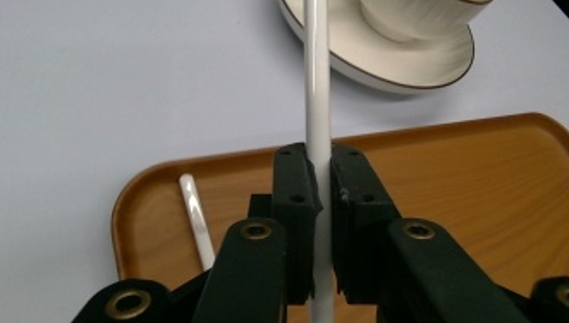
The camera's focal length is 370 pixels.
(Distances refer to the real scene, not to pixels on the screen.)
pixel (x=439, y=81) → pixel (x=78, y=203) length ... 26.5 cm.
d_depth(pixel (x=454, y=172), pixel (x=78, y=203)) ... 9.0 cm.
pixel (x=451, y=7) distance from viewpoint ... 26.6 cm.
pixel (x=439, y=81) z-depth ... 29.7 cm.
